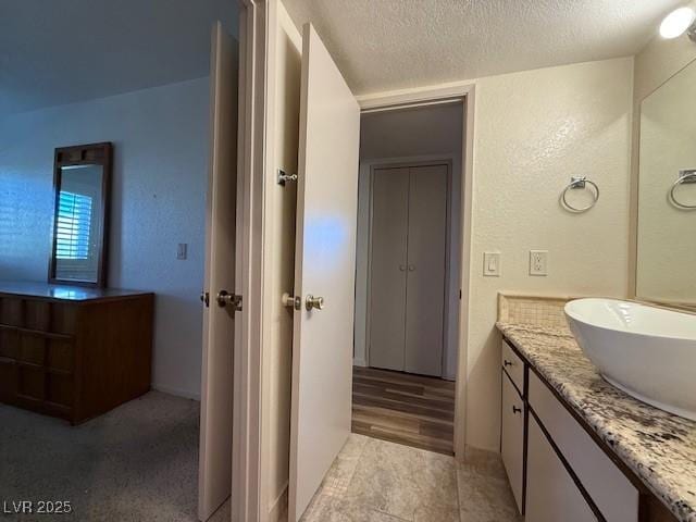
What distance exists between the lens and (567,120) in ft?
4.45

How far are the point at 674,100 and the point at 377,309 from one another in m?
2.33

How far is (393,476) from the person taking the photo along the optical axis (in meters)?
1.36

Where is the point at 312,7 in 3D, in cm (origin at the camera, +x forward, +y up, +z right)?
(109, 102, -14)

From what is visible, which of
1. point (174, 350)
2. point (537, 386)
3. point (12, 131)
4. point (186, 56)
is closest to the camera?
point (537, 386)

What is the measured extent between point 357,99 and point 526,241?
1259 mm

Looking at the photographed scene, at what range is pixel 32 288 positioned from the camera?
1.97 metres

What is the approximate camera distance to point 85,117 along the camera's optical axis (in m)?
2.24

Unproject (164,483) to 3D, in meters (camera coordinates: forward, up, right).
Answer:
(1.27, -1.03, -0.85)

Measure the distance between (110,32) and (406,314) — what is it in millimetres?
2917

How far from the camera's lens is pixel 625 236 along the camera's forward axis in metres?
1.30

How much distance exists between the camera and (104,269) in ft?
7.06

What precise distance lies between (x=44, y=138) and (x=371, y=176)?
295cm

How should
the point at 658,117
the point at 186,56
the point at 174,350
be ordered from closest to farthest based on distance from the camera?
1. the point at 658,117
2. the point at 186,56
3. the point at 174,350

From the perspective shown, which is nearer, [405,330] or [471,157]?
[471,157]

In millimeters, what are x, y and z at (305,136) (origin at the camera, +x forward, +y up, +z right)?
(1007, 461, -159)

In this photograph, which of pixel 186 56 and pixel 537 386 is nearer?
pixel 537 386

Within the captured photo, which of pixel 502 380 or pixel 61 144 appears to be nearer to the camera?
pixel 502 380

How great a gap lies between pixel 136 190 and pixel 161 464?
6.09ft

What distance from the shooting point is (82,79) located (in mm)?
1947

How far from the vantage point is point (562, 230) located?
1363 mm

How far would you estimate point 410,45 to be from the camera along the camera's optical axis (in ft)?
4.11

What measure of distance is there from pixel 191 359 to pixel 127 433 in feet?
1.66
